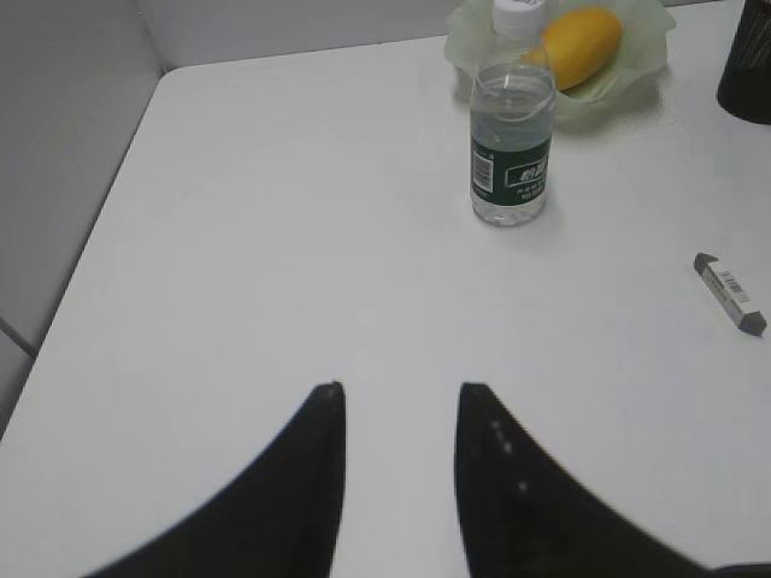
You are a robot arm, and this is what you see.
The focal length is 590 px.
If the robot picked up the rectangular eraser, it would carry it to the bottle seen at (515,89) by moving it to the left in the frame.
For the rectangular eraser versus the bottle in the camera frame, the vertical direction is down.
